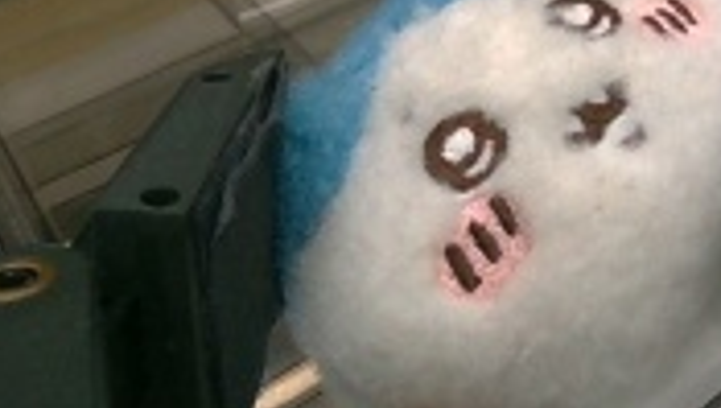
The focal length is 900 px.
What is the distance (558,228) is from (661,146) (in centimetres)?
1.2

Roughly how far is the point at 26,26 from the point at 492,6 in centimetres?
20.7

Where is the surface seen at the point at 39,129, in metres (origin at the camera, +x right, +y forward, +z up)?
(-0.090, 0.263, 0.022)

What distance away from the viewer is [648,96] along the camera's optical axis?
3.04 inches

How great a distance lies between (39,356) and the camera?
0.063 meters

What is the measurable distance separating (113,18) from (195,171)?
0.680 feet

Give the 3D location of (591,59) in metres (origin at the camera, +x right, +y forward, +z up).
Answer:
(0.021, 0.078, 0.013)

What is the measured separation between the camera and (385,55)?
0.271 feet

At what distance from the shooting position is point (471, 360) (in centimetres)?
7.5

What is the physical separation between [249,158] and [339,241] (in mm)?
12

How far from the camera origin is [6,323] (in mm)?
67

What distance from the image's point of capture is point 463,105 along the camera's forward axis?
77 millimetres

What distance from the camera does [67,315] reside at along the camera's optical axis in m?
0.067

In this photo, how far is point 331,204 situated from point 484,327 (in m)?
0.018

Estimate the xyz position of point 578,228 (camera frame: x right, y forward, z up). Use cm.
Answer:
(1.9, 7.5, -0.2)

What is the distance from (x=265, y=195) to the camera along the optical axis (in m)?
0.088

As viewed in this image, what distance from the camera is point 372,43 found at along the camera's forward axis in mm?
85

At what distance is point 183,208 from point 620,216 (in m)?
0.036
